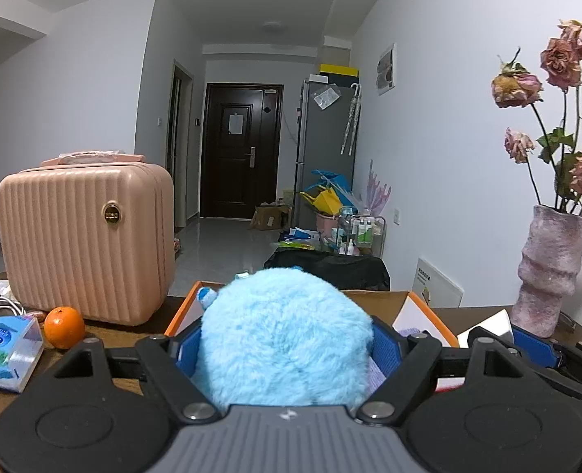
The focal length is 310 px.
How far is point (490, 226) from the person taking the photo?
0.901 m

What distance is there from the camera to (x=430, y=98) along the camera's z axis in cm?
133.3

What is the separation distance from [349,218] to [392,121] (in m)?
0.734

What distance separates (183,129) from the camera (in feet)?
11.782

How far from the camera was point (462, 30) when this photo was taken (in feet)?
3.104

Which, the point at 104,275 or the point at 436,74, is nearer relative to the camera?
the point at 104,275

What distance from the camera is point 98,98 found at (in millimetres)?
2146

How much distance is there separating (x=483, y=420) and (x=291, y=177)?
4.706m

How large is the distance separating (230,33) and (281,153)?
6.477 ft

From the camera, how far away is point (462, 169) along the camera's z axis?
1087mm

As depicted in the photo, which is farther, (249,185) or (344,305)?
(249,185)

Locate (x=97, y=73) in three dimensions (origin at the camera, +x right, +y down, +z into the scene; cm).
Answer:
(-174.9, -149.3, 208.5)

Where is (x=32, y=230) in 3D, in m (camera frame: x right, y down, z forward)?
(-0.383, -0.012, 0.336)

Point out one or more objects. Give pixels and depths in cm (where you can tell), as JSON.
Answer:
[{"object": "tissue pack", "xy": [1, 353]}, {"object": "pink ribbed case", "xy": [87, 239], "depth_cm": 34.9}, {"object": "open cardboard box", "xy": [378, 296], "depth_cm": 44.7}, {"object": "fluffy light-blue plush toy", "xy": [287, 337], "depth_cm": 11.3}]

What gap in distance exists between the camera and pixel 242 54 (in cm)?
394.0

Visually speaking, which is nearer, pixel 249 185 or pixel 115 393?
pixel 115 393

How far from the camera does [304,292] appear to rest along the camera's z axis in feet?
0.434

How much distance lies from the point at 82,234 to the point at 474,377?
0.436 m
